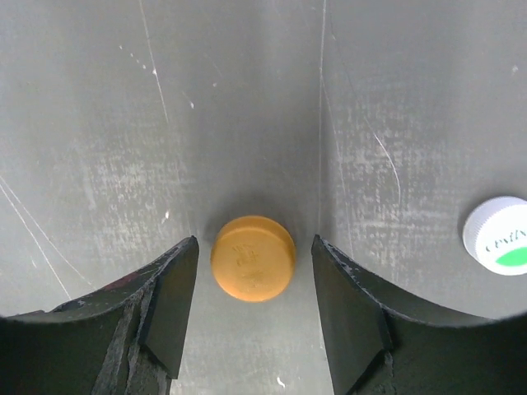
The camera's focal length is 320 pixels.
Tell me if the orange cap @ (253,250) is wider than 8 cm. no
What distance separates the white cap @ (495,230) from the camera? 13.5 cm
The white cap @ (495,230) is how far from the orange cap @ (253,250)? 10.4 cm
